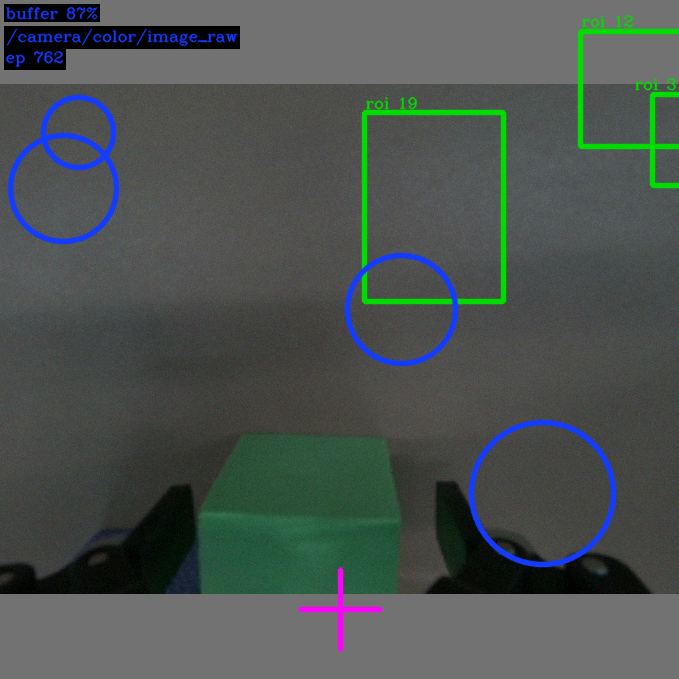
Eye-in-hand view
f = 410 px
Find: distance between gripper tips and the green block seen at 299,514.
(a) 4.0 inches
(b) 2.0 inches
b
